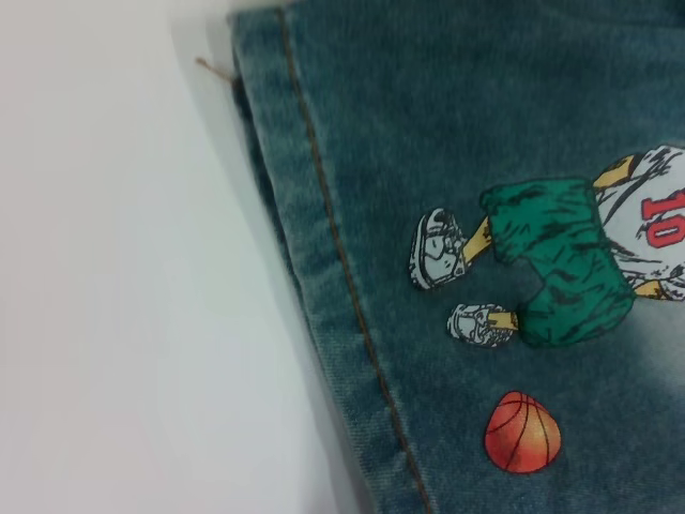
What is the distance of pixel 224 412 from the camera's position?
190mm

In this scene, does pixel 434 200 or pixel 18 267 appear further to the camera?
pixel 434 200

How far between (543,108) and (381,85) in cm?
6.5

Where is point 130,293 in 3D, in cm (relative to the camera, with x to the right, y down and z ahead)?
(-5.7, 0.9, 18.3)

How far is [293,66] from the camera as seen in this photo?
199mm

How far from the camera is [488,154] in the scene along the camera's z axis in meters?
0.228

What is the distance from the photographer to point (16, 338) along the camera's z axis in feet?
0.568

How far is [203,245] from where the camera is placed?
0.192m

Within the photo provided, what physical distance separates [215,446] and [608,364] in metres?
0.143

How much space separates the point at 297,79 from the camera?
0.656ft

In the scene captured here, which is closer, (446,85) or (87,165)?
(87,165)

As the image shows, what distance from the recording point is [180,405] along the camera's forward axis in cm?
18.6

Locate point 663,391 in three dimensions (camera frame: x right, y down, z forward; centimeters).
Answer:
(12.1, 4.9, 24.3)

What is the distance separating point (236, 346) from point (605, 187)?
151 mm

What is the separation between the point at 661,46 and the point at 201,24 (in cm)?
17.4

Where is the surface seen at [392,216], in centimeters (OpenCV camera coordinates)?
(1.8, -1.4, 21.1)

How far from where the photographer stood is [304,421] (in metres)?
0.200

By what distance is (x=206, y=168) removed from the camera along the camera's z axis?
193 mm

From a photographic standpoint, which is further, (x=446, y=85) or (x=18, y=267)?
(x=446, y=85)

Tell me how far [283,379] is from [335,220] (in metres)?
0.052

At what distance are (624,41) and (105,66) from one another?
18.5cm
